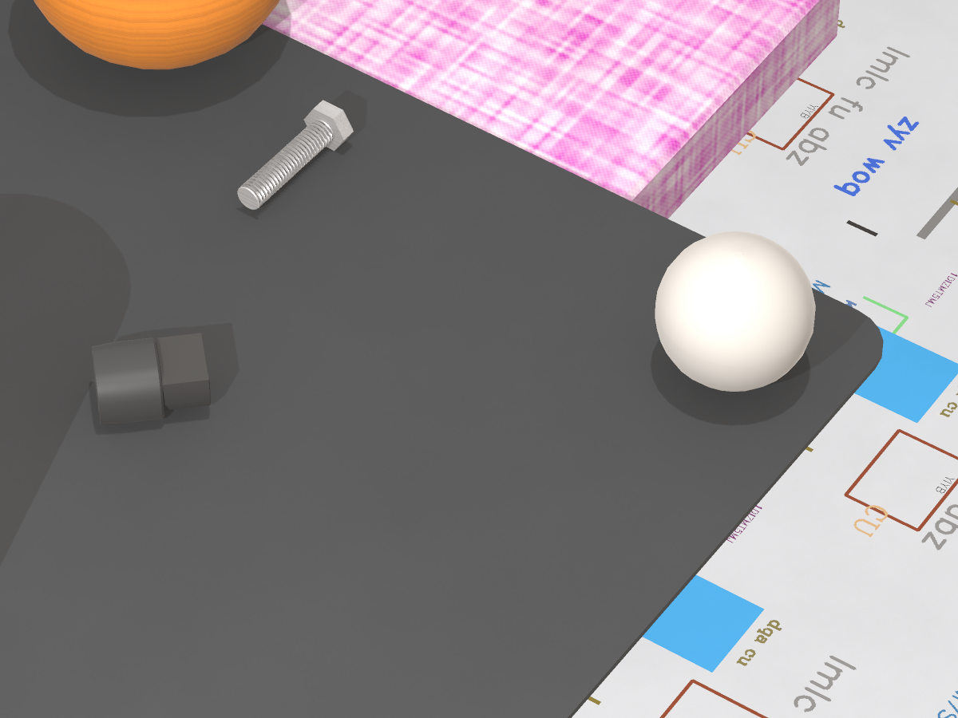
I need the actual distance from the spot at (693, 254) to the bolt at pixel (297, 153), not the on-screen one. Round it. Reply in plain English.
The distance from the spot at (693, 254) to the bolt at pixel (297, 153) is 0.13 m.
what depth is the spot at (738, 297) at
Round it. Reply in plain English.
The z-distance from the camera to the spot at (738, 297) is 1.07 m.
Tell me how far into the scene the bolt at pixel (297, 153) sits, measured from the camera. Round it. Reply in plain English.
The camera sees the bolt at pixel (297, 153) at a depth of 1.15 m.
